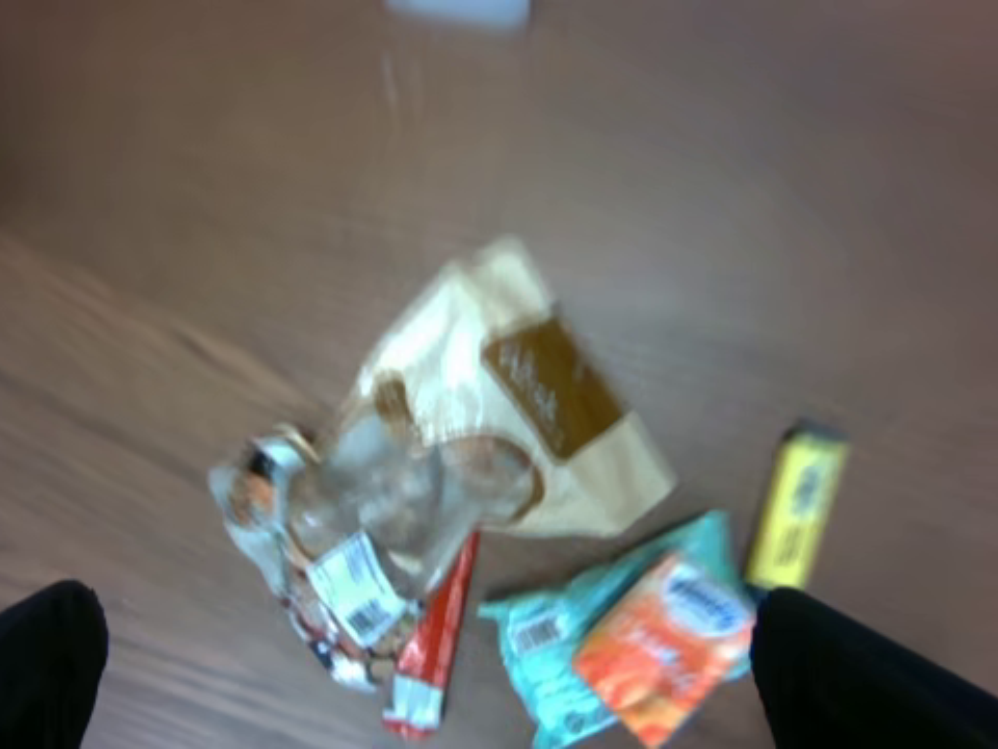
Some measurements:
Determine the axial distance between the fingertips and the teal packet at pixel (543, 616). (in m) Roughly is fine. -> The teal packet at pixel (543, 616) is 0.19 m ahead.
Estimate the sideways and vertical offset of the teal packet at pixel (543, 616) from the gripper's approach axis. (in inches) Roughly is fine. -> The sideways and vertical offset from the gripper's axis to the teal packet at pixel (543, 616) is 2 in to the right and 7 in down.
